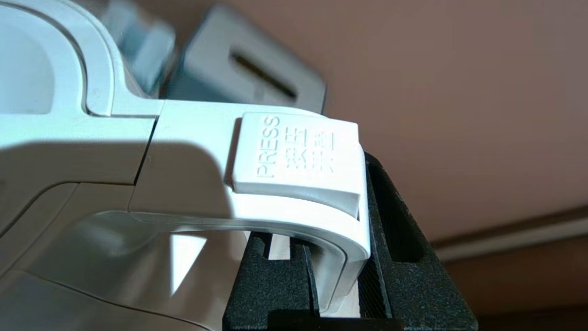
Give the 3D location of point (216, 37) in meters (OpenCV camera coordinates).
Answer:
(-0.073, -0.121, 0.318)

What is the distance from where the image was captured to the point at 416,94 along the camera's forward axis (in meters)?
0.41

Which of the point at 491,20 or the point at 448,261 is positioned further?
the point at 448,261

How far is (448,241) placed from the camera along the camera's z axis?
716mm

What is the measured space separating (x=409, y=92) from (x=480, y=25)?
107 millimetres

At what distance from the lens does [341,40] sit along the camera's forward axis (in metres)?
0.38

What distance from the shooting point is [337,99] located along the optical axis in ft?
1.46

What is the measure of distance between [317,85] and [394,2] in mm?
115

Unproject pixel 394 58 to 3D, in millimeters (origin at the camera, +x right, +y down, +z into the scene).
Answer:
(115, -122, 377)

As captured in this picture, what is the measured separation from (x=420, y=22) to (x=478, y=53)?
0.07 meters

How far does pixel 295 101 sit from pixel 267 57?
0.182ft

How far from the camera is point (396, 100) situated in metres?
0.42

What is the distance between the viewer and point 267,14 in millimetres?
368

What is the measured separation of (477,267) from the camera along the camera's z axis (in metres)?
0.71

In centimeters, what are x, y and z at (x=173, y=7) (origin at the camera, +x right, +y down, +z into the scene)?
(-13.7, -17.9, 38.2)

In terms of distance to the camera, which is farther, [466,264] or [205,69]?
[466,264]

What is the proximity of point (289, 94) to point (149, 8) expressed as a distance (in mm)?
199

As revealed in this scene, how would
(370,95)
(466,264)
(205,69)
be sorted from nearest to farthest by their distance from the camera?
(205,69), (370,95), (466,264)

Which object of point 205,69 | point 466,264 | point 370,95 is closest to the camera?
point 205,69

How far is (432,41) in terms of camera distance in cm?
34.8

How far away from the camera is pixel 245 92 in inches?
12.30

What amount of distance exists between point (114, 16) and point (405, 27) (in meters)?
0.29
